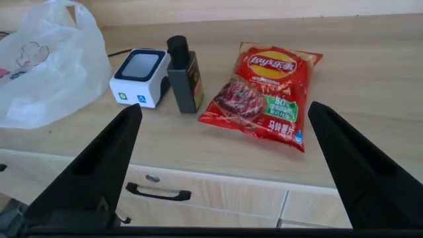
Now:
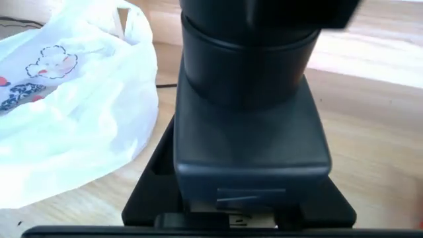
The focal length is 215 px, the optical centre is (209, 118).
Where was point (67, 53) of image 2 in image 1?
[40, 46]
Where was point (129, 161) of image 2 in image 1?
[100, 94]
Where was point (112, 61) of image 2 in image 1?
[72, 38]
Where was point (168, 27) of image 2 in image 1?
[109, 14]
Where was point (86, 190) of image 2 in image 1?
[79, 112]
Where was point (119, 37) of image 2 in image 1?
[73, 26]
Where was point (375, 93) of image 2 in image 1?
[253, 26]
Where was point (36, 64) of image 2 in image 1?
[21, 57]
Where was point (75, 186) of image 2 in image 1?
[72, 109]
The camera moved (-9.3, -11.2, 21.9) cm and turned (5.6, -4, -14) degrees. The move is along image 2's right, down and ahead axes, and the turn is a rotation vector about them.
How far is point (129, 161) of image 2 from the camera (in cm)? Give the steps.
Same point in image 1: (100, 94)
Lens distortion: small
Without the rotation = (100, 94) rotated by (-5.6, 4, 14) degrees = (125, 93)
Disparity in y = 93 - 161 = -68 px
Pixels from centre = 93 - 118 = -25 px
Depth = (focal length × move down - pixels from centre × move ahead) / disparity = (215 × (-11.2) - (-25) × 21.9) / (-68) = (-2408 - (-547.5)) / (-68) = -1860.5 / (-68) = 27.4 cm
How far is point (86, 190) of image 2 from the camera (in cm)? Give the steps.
Same point in image 1: (79, 112)
Lens distortion: small
Without the rotation = (79, 112) rotated by (-5.6, 4, 14) degrees = (102, 104)
Disparity in y = 104 - 190 = -86 px
Pixels from centre = 104 - 118 = -14 px
Depth = (focal length × move down - pixels from centre × move ahead) / disparity = (215 × (-11.2) - (-14) × 21.9) / (-86) = (-2408 - (-306.6)) / (-86) = -2101.4 / (-86) = 24.4 cm
